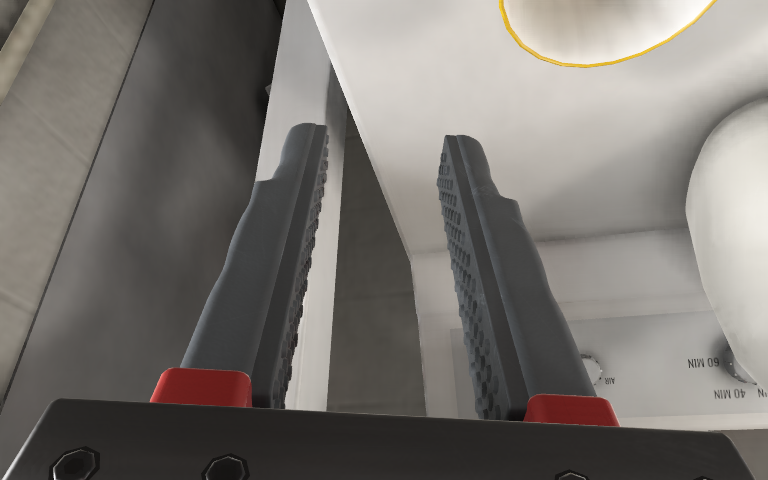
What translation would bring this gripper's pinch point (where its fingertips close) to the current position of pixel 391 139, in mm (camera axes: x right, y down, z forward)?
(6, -59, 293)

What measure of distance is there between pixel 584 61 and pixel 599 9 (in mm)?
31

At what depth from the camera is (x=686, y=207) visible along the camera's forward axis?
1.632 feet

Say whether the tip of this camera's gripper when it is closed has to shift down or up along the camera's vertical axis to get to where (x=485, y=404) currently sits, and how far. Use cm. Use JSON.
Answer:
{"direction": "down", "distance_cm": 5.4}

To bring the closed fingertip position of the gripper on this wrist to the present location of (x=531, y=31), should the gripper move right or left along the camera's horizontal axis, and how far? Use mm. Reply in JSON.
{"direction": "right", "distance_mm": 66}

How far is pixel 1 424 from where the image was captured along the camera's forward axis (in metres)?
0.53

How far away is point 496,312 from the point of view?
9.7 centimetres

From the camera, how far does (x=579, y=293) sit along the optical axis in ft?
1.95

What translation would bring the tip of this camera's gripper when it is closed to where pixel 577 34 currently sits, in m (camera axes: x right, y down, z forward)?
(0.090, -0.069, 0.085)

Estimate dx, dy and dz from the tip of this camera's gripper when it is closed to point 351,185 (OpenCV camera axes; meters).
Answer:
(-0.070, -0.091, 1.001)

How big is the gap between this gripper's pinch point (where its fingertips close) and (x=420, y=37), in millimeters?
235

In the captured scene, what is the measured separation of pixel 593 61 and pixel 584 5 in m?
0.03

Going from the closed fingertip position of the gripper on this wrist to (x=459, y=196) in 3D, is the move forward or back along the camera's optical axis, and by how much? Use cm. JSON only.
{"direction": "back", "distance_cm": 3.5}

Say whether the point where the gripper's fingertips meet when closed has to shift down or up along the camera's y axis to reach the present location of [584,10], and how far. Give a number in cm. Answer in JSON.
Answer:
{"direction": "up", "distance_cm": 8.2}

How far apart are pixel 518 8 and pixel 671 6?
0.07 metres

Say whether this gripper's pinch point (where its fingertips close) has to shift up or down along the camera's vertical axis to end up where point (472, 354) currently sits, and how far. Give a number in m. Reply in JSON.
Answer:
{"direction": "down", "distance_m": 0.049}

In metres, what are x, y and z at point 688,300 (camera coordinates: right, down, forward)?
(0.323, 0.064, 0.573)

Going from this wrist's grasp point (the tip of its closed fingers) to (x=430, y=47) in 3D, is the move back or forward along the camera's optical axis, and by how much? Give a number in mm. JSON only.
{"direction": "forward", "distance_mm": 211}

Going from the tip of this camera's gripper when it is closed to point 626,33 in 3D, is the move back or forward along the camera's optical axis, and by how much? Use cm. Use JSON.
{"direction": "forward", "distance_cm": 7.8}

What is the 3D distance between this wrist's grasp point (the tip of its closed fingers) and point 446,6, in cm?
22.6
